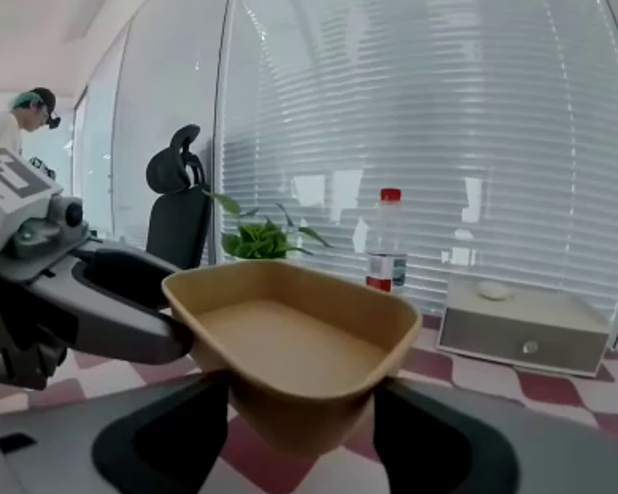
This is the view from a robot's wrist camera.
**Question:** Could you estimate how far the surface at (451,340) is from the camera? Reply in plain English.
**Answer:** The distance from the camera to the surface at (451,340) is 11.3 inches.

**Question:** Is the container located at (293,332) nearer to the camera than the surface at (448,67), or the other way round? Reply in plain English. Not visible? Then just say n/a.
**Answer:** Measured from the camera, the closer of the surface at (448,67) and the container located at (293,332) is the container located at (293,332).

